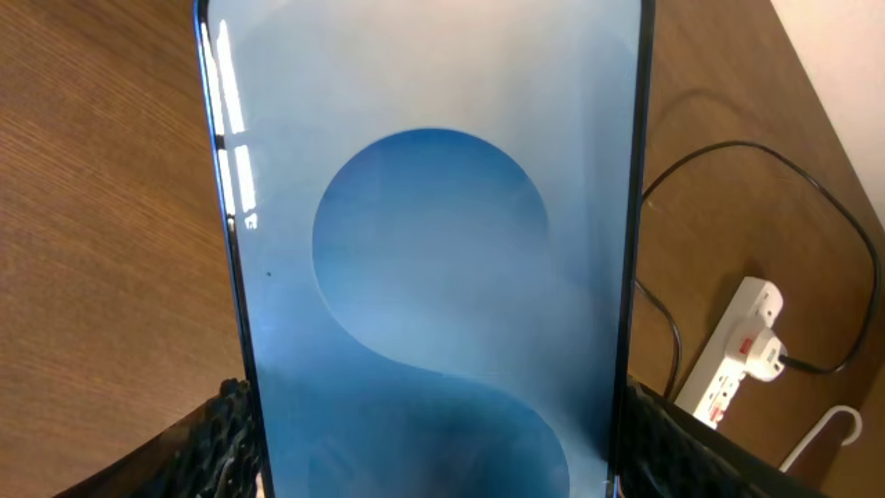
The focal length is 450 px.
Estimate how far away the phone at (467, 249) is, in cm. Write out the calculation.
Real span ≈ 7.9 cm
Edge pixels: (228, 249), (635, 249)
Apparent span = 635 - 228 = 407 px
Distance from the camera = focal length · real span / apparent span = 450 · 7.9 / 407 = 8.7 cm
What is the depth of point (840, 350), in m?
0.666
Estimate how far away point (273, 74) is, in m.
0.077
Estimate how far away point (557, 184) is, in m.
0.084
